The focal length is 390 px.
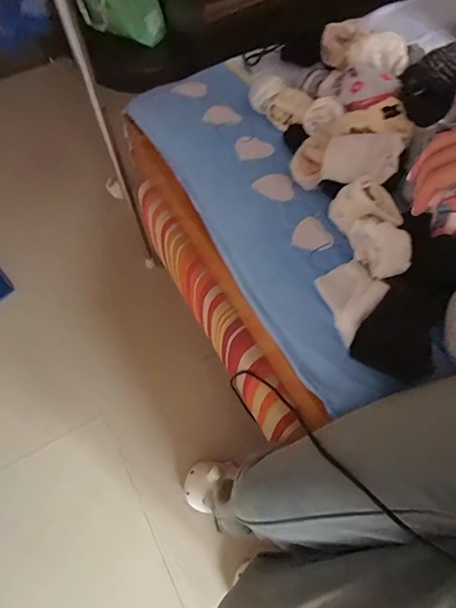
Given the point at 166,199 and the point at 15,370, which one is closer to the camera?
the point at 166,199

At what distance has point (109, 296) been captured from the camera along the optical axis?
1337mm

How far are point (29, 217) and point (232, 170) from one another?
954mm

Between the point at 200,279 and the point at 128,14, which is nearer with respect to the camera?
the point at 200,279

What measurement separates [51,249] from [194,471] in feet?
2.870

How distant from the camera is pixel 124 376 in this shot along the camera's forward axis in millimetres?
1241

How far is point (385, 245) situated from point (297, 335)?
6.20 inches

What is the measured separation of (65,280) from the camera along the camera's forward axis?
129.8cm

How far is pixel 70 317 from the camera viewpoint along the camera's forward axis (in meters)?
1.258

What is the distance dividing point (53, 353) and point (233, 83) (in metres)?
0.908

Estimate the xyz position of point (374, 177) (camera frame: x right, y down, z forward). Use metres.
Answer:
(0.190, -0.163, 0.504)

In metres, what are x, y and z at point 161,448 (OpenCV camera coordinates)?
(-0.188, 0.409, 1.105)

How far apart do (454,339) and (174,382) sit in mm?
948

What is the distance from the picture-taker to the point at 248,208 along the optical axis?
22.31 inches

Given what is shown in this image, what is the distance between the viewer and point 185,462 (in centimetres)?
108.3

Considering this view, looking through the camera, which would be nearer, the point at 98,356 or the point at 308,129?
the point at 308,129

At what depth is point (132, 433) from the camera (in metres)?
1.123

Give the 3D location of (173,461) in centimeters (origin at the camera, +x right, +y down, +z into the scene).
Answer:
(-15.0, 43.7, 108.2)

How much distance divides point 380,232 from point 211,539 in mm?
814

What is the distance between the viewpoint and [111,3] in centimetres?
139.6

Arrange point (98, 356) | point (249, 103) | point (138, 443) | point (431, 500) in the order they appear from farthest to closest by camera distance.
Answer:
1. point (98, 356)
2. point (138, 443)
3. point (249, 103)
4. point (431, 500)

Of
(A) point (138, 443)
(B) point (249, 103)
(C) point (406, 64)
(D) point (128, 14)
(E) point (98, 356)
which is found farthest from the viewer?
(D) point (128, 14)

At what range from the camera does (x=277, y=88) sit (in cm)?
63.4
